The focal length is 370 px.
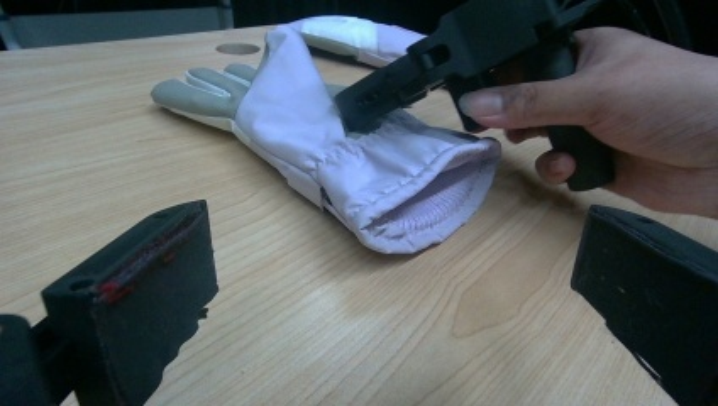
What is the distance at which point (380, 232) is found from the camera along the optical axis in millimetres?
167

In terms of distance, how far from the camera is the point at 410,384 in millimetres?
130

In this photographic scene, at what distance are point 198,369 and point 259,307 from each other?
0.104ft

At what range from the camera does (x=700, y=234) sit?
21.8 centimetres

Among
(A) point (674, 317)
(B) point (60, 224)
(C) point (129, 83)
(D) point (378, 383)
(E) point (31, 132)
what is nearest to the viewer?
(A) point (674, 317)

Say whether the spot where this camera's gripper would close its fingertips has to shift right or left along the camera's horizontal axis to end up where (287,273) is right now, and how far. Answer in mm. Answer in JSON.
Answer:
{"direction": "left", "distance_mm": 42}

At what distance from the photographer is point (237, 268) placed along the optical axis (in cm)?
16.6

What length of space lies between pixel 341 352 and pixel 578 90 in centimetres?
15.5

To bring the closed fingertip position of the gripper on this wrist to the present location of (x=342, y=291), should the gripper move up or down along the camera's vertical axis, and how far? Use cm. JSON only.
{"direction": "down", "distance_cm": 3.1}

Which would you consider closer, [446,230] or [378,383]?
[378,383]

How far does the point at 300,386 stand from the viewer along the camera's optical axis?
0.415ft

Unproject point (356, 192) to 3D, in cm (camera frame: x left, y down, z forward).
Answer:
(0.1, -0.5, 17.0)

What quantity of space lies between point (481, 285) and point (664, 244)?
0.359ft

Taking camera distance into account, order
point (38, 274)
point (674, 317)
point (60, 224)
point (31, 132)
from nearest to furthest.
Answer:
1. point (674, 317)
2. point (38, 274)
3. point (60, 224)
4. point (31, 132)

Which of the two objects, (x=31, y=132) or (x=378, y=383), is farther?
(x=31, y=132)

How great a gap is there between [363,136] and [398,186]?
0.164 ft

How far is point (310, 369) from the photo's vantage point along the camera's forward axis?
131 mm

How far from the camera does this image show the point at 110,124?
25.9 centimetres

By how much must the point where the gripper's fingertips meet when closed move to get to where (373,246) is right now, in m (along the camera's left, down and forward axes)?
(0.003, 0.012, 0.052)

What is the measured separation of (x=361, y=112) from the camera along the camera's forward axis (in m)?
0.206

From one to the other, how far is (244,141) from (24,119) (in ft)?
0.546

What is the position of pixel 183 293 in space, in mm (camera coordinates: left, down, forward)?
(35, 18, 74)

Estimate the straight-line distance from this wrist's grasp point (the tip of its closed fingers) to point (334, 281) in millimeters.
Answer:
62

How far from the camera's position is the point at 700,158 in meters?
0.159

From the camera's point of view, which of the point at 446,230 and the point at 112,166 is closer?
the point at 446,230

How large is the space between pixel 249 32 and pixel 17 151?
13.40 inches

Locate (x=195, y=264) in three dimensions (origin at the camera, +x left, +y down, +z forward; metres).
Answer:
(0.035, 0.013, 0.078)
